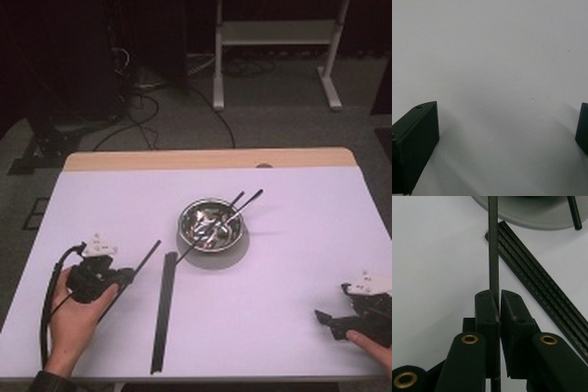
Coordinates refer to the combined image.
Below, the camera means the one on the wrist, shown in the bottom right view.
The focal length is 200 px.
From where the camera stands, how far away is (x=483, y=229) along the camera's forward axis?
0.191m

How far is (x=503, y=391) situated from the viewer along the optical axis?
0.133 meters

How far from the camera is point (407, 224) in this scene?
180mm

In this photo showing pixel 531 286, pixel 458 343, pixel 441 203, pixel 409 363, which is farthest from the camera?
pixel 441 203

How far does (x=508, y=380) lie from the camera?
136 mm

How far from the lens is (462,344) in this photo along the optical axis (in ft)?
0.222

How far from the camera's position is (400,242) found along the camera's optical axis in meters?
0.171

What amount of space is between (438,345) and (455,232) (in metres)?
0.102

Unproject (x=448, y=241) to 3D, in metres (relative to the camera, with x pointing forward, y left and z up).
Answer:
(0.179, 0.038, 0.048)

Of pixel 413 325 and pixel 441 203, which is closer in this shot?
pixel 413 325

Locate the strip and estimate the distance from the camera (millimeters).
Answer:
[556,303], 166 millimeters

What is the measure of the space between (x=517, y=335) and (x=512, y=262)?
0.355 feet

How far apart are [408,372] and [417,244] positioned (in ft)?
0.453

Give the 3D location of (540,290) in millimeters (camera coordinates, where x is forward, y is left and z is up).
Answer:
(168, -41, 3)

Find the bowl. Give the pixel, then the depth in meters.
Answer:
(541,217), 0.203 meters

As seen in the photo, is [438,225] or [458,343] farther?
[438,225]

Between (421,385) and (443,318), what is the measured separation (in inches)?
3.83

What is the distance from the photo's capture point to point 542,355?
6.4 centimetres

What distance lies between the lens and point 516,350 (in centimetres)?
7.8
